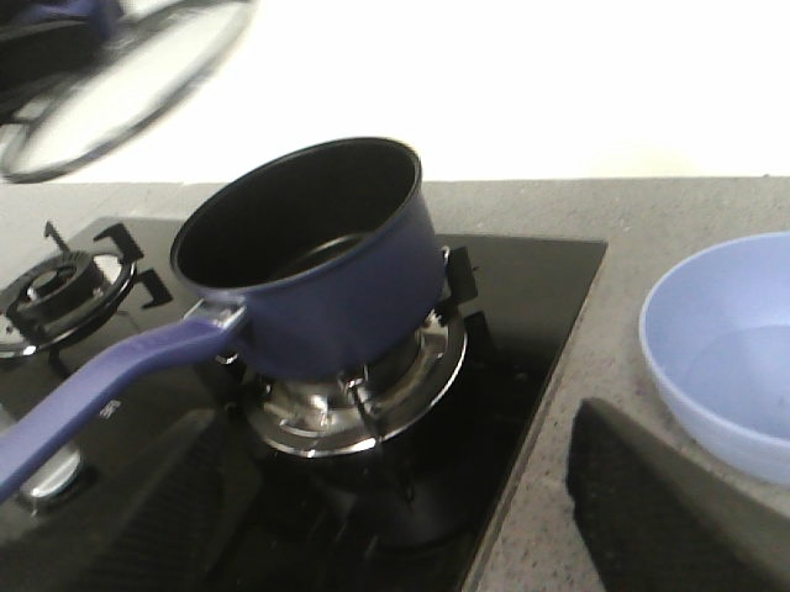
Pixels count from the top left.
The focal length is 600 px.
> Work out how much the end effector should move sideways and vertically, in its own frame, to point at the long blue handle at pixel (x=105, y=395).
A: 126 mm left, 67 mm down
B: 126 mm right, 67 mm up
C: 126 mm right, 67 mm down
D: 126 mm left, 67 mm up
A
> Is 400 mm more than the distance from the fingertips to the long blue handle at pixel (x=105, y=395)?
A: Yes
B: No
A
